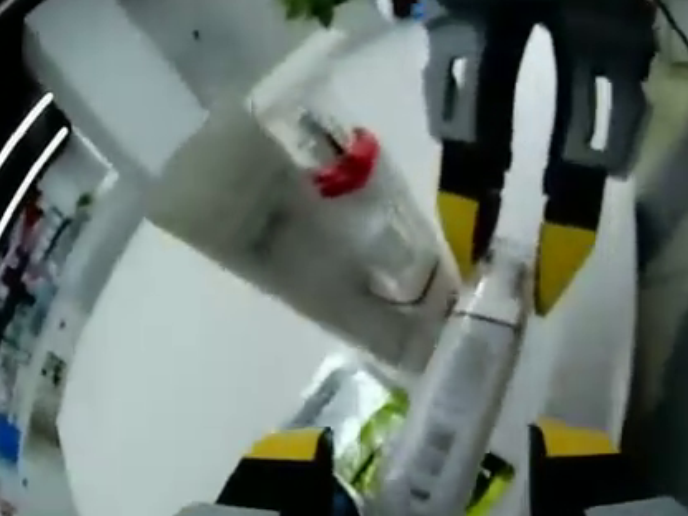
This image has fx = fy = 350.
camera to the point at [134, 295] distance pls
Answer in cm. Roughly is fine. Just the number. 64
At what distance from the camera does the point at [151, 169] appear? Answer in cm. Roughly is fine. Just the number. 227
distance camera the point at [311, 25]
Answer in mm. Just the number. 2137
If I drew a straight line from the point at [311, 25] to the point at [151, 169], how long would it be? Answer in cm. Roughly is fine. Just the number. 153
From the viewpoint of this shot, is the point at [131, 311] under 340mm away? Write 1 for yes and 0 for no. 0
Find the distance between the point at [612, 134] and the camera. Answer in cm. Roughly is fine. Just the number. 8
